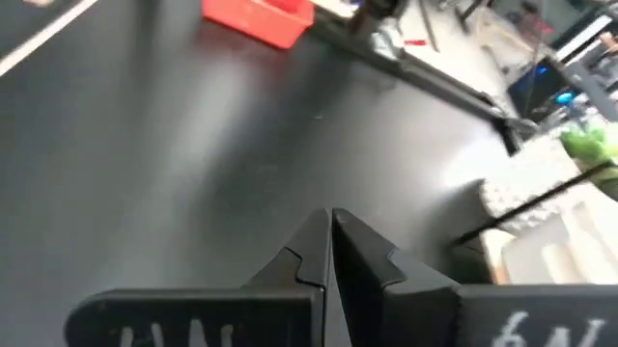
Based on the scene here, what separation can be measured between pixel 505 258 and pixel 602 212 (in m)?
0.101

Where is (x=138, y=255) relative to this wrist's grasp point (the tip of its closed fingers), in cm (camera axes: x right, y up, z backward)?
(-13.9, -4.3, -12.5)

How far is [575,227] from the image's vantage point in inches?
11.47

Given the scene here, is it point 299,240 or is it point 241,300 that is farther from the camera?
point 299,240

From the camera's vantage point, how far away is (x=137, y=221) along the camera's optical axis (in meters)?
0.248

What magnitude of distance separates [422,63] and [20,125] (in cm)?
61.6

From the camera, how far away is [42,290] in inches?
7.87

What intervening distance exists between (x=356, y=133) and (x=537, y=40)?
4700 millimetres

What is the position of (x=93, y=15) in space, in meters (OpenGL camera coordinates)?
(-0.241, 0.177, -0.347)

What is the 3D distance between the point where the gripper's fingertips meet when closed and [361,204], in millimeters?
258

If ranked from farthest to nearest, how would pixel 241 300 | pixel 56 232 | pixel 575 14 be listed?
1. pixel 575 14
2. pixel 56 232
3. pixel 241 300

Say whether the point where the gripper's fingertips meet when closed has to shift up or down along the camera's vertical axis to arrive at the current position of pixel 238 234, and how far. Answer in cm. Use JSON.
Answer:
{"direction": "down", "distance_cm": 3.5}

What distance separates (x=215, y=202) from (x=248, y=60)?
0.226 metres

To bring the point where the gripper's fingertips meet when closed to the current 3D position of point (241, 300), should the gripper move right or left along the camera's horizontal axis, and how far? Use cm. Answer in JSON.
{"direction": "left", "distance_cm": 1.8}

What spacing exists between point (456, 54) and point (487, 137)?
2.904 m

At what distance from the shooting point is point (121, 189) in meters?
0.256

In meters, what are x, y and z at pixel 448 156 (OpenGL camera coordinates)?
(0.222, 0.029, -0.502)

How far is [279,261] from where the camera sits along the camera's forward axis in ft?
0.227

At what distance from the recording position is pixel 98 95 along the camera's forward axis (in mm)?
295

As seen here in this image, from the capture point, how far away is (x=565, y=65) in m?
3.308

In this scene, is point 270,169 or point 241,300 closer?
point 241,300

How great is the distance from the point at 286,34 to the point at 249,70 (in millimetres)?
85

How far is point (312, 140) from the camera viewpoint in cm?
38.8

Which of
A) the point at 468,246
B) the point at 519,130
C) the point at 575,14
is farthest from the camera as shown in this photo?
the point at 575,14

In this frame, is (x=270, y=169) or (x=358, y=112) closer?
(x=270, y=169)

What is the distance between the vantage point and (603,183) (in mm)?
386

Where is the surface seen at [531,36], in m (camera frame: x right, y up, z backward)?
(2.831, 1.767, -3.969)
